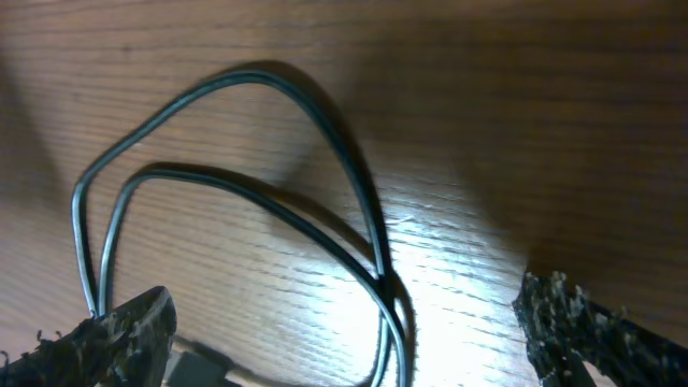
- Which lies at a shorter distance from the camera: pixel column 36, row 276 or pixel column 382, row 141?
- Pixel column 382, row 141
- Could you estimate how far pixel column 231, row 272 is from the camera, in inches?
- 5.3 inches
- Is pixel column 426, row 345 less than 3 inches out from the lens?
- No
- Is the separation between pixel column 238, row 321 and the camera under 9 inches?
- Yes
